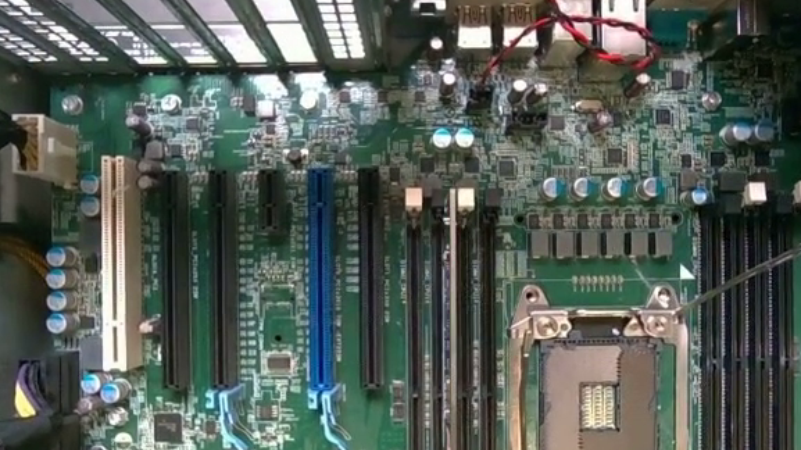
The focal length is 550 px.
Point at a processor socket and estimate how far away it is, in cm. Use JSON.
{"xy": [599, 407], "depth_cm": 23.1}
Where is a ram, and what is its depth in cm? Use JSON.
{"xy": [453, 324], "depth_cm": 22.1}
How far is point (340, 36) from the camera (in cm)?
19.8
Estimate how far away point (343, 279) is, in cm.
23.1
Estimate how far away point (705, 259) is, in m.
0.23
